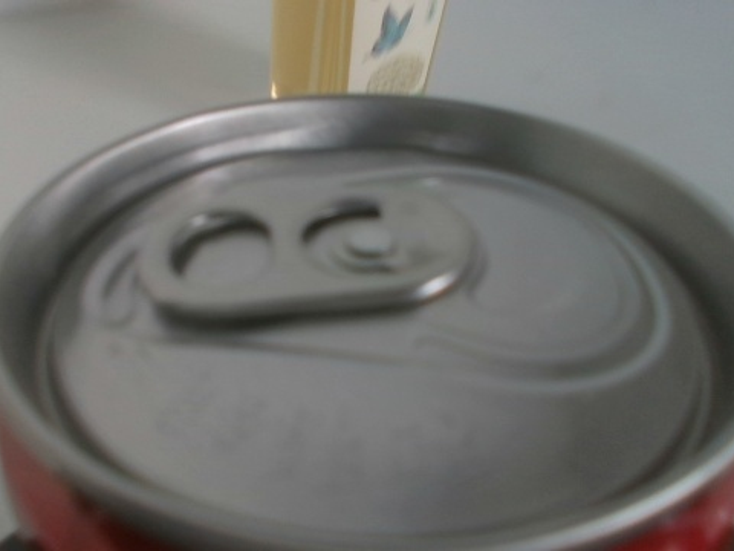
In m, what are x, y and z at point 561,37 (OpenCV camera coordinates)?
(0.123, -0.151, 0.448)

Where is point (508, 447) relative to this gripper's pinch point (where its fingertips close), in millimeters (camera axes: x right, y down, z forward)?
(56, 34, 148)

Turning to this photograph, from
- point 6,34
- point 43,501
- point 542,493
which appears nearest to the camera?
point 542,493

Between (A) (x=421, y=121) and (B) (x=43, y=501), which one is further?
(A) (x=421, y=121)

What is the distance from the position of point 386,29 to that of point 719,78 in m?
0.26

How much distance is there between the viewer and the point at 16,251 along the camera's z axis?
275 mm

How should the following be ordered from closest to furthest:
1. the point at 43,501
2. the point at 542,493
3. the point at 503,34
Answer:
the point at 542,493
the point at 43,501
the point at 503,34

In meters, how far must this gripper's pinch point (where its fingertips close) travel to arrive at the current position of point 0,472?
0.15

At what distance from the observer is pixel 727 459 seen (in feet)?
0.89

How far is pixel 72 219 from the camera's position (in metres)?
0.30

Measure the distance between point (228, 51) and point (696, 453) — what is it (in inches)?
12.10

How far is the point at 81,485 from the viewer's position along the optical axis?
91 mm

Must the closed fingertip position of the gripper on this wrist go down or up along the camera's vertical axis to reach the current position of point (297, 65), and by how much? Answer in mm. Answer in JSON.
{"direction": "up", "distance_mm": 116}

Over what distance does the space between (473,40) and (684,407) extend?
0.26 meters

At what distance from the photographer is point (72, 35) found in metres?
0.38

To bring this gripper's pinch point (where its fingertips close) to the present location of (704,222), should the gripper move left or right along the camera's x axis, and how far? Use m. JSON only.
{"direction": "right", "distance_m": 0.166}

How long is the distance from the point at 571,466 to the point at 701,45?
0.45m

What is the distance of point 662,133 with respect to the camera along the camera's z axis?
0.38 m

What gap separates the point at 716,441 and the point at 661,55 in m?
0.27

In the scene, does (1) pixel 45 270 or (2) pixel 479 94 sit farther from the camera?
(2) pixel 479 94

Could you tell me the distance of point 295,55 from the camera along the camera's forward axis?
0.28 metres

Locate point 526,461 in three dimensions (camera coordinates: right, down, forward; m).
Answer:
(0.025, 0.029, 0.109)

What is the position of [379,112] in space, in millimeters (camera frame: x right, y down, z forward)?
(6, -72, 306)

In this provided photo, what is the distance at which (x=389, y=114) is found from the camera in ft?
1.02

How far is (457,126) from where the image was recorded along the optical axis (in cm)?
35.9

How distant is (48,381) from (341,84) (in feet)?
0.52

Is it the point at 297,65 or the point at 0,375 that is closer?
the point at 0,375
